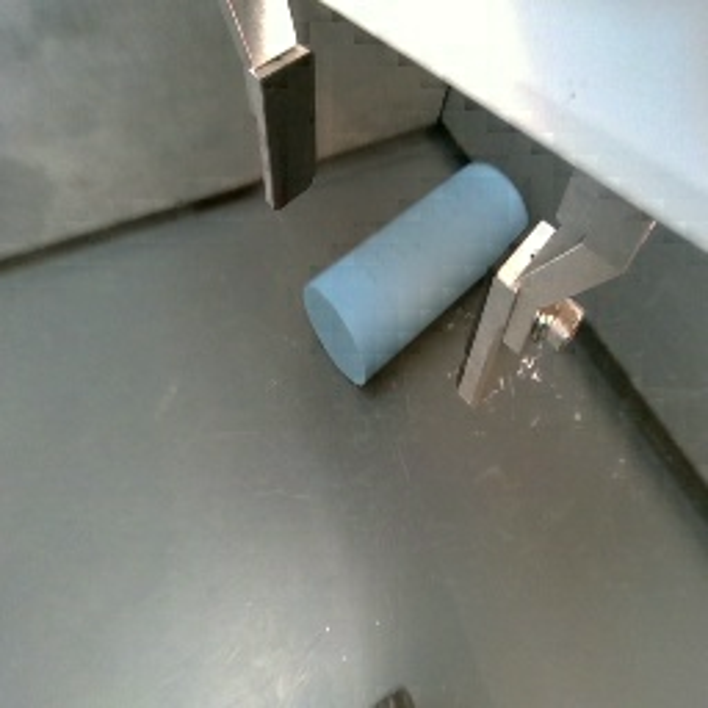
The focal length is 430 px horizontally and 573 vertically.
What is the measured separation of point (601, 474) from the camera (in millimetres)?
161

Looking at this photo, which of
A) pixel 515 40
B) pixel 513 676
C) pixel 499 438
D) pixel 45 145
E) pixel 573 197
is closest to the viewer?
pixel 515 40

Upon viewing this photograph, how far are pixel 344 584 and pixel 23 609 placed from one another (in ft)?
0.360

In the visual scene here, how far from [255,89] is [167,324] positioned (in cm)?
11.1

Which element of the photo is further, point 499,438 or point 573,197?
point 499,438

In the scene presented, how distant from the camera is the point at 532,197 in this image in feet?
0.688

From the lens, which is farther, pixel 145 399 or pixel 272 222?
pixel 272 222

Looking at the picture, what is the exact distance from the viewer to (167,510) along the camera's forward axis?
0.530ft

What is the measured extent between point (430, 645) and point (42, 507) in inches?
5.80

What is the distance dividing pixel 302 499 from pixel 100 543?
0.074 m

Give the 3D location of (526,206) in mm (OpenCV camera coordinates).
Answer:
(89, -56, 211)

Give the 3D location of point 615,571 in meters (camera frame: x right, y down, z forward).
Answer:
(0.091, 0.054, 0.145)

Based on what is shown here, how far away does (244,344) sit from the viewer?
0.650 feet

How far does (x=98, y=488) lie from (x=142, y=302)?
7.5 cm

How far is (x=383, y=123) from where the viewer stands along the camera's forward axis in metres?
0.255

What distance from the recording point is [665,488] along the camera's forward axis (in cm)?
15.8

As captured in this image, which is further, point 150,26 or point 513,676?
point 150,26

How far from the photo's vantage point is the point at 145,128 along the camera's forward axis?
0.228 meters

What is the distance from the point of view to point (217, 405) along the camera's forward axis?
18.3 cm

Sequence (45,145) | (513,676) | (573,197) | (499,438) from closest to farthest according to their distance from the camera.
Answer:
(573,197)
(513,676)
(499,438)
(45,145)

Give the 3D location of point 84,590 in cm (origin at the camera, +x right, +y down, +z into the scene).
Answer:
(-9.1, 6.1, 14.9)

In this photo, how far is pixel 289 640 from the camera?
139 mm

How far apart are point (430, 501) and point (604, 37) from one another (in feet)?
0.404
